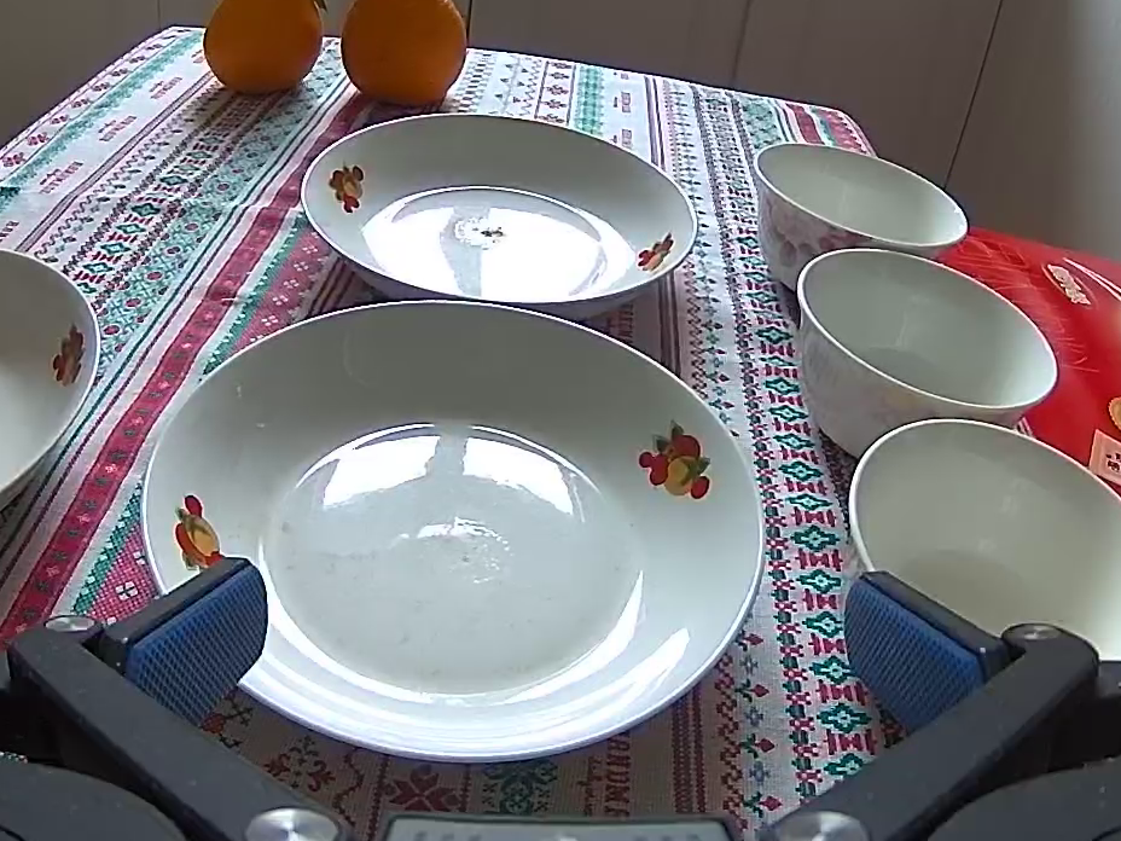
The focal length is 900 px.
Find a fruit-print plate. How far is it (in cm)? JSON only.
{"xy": [505, 537], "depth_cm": 27.6}
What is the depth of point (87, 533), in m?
0.26
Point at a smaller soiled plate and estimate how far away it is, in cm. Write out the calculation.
Location: (499, 209)
Edge pixels: (302, 189), (693, 235)
Span in pixels = √((693 − 302)² + (235 − 189)²) = 394 px
Actual span ≈ 17.9 cm
Depth = focal length × actual span ÷ span in pixels = 900 × 17.9 ÷ 394 = 40.9 cm
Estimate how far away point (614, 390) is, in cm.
31.2
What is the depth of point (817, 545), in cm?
29.5
